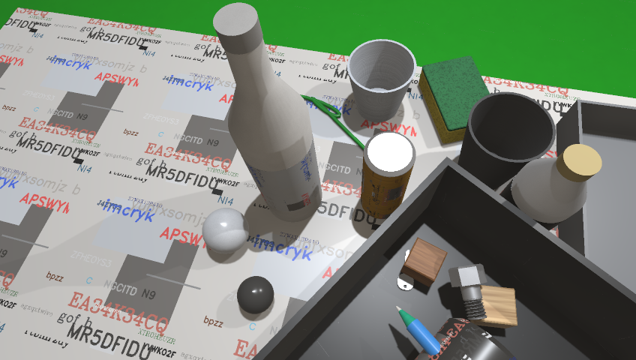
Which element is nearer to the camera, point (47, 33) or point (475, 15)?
point (47, 33)

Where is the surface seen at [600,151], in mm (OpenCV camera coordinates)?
(375, -37, 522)

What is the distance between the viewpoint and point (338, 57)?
24.75 inches

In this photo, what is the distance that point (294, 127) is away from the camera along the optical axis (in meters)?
0.343

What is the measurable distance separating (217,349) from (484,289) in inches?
12.13

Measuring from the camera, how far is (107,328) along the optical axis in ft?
1.560

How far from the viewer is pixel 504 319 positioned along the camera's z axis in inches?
16.12

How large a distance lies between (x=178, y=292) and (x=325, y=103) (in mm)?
328

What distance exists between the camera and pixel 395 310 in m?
0.457

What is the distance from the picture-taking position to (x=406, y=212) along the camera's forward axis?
400mm

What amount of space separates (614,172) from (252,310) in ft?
1.603

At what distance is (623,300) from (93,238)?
0.598m

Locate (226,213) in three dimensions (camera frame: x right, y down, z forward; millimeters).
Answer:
(-109, 40, 471)

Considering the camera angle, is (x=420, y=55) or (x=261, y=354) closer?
(x=261, y=354)

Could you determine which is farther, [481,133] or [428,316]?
[481,133]

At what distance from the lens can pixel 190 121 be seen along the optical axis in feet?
1.957

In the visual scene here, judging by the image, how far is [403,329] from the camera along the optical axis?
0.448m
